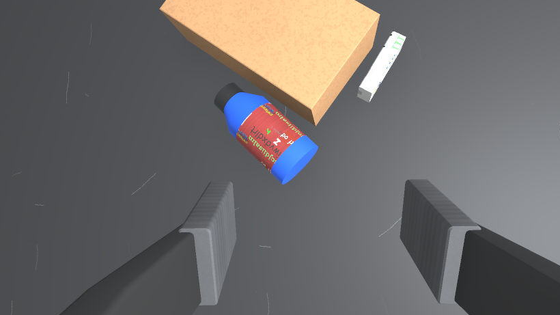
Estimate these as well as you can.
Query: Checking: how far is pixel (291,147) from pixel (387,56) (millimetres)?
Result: 125
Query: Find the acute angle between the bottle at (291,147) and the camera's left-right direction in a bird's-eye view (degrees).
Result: 44
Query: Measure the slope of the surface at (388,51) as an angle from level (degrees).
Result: 0
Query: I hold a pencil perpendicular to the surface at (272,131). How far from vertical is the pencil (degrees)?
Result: 12
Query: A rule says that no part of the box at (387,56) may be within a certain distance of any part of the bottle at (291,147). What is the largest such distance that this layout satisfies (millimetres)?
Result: 66
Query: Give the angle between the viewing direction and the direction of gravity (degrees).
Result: 13
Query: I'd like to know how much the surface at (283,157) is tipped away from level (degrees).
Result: 12
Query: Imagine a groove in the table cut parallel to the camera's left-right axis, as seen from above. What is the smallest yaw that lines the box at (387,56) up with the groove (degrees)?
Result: 58
